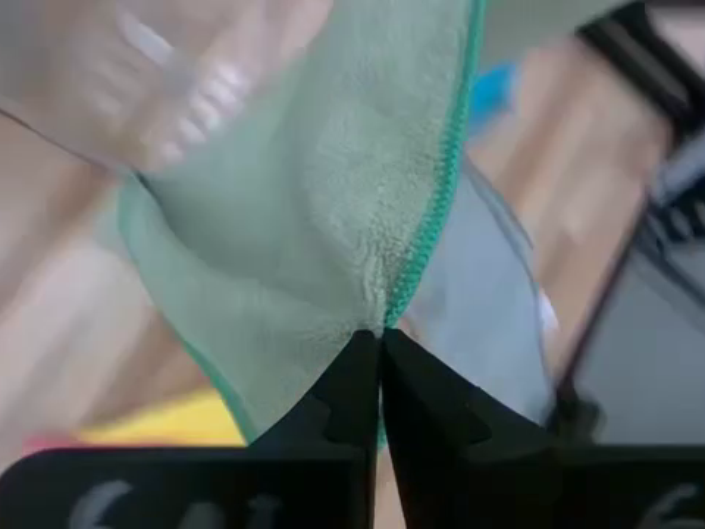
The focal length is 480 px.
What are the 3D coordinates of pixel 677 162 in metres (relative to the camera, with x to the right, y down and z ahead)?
(0.406, -0.128, 0.609)

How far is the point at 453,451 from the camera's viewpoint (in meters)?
0.06

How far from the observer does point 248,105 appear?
1.516ft

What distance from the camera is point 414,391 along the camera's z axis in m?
0.07

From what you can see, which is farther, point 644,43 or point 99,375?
point 644,43

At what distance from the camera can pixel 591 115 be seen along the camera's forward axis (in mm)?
607

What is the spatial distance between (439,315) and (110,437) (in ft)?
1.08

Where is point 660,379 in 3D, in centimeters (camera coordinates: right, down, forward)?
(103.4, 38.9, 163.1)

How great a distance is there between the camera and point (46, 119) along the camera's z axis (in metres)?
0.40

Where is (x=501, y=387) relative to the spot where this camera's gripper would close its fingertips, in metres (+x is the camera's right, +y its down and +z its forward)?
(0.155, 0.113, 0.410)

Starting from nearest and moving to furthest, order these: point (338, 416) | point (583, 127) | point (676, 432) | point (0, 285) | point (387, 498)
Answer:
1. point (338, 416)
2. point (0, 285)
3. point (387, 498)
4. point (583, 127)
5. point (676, 432)

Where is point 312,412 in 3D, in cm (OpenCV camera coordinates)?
(-0.6, 2.1, 6.7)

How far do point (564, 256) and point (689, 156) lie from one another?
20.8 centimetres

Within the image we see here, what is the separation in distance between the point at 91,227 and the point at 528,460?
439 millimetres

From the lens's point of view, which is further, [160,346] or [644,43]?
[644,43]

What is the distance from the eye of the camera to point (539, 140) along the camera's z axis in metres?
0.58

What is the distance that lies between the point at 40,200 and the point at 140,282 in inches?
4.24

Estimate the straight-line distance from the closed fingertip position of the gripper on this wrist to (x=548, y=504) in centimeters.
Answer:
7.3

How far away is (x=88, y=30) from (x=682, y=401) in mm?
1959

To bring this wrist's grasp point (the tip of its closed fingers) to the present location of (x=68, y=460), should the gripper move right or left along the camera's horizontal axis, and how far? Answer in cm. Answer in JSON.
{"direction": "left", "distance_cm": 2.6}

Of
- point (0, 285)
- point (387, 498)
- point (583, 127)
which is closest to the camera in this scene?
point (0, 285)

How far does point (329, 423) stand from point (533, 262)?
1.758ft

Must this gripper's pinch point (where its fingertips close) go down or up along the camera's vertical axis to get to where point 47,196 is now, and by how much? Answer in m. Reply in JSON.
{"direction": "up", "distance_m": 0.079}

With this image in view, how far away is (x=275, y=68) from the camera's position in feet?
1.56

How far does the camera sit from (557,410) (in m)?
0.53

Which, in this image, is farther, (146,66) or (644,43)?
(644,43)

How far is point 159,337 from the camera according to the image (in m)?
0.41
